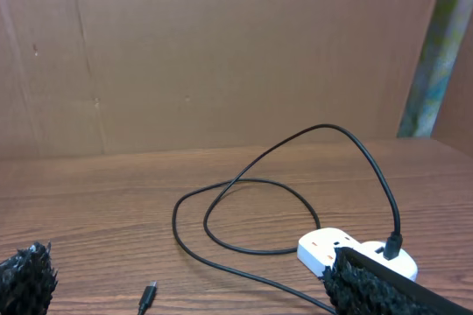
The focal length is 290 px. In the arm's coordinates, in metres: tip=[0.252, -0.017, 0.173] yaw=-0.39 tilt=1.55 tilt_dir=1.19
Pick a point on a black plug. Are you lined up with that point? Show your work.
Black plug: pixel (394, 241)
Spot straight below the gripper: below the picture
Offset right in the picture ≈ 0.171 m
Offset up in the picture ≈ 0.125 m
Picture right, in the arm's axes = (cos(yaw), sin(yaw)) = (cos(-0.39), sin(-0.39)) = (0.925, -0.380)
Picture up, in the arm's axes = (-sin(yaw), cos(yaw)) = (0.380, 0.925)
Move = offset right · picture right + offset up · picture up = 0.171 · (0.925, -0.380) + 0.125 · (0.380, 0.925) = (0.206, 0.051) m
New position = tip + move = (0.252, -0.017) + (0.206, 0.051) = (0.458, 0.034) m
Distance to move = √(0.206² + 0.051²) = 0.212 m
Lined up (within 0.02 m)? 0.212 ≥ 0.02, so no
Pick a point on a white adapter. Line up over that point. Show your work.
White adapter: pixel (318, 243)
Spot straight below the gripper: below the picture
Offset right in the picture ≈ 0.131 m
Offset up in the picture ≈ 0.180 m
Picture right, in the arm's axes = (cos(yaw), sin(yaw)) = (cos(-0.39), sin(-0.39)) = (0.925, -0.380)
Picture up, in the arm's axes = (-sin(yaw), cos(yaw)) = (0.380, 0.925)
Move = offset right · picture right + offset up · picture up = 0.131 · (0.925, -0.380) + 0.180 · (0.380, 0.925) = (0.190, 0.117) m
New position = tip + move = (0.252, -0.017) + (0.190, 0.117) = (0.442, 0.100) m
Distance to move = √(0.190² + 0.117²) = 0.223 m
Lined up before moving (within 0.02 m)? 0.223 ≥ 0.02, so no
